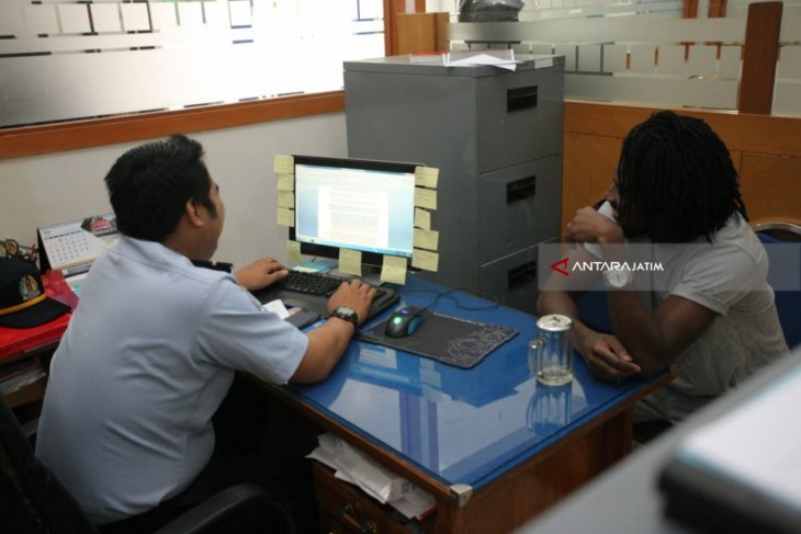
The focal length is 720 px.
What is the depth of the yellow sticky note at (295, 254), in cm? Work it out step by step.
Edge pixels: (289, 240), (292, 265)
Physical size ~ 8.2 cm
Size in the image = sqrt((292 - 289)**2 + (265 - 240)**2) = 25 px
Distance from the camera = focal length * physical size / size in the image = 720 * 8.2 / 25 = 236.2 cm
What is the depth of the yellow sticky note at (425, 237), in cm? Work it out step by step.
Edge pixels: (412, 237), (438, 241)
Physical size ~ 7.3 cm
Size in the image = sqrt((438 - 412)**2 + (241 - 237)**2) = 26 px
Distance from the camera = focal length * physical size / size in the image = 720 * 7.3 / 26 = 202.2 cm
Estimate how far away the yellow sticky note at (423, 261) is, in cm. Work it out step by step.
Edge pixels: (411, 258), (438, 262)
Physical size ~ 7.8 cm
Size in the image = sqrt((438 - 411)**2 + (262 - 258)**2) = 27 px
Distance from the camera = focal length * physical size / size in the image = 720 * 7.8 / 27 = 208.0 cm
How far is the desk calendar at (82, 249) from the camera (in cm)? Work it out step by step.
Edge pixels: (38, 250), (117, 231)
Physical size ~ 25.9 cm
Size in the image = sqrt((117 - 38)**2 + (250 - 231)**2) = 81 px
Distance from the camera = focal length * physical size / size in the image = 720 * 25.9 / 81 = 230.2 cm
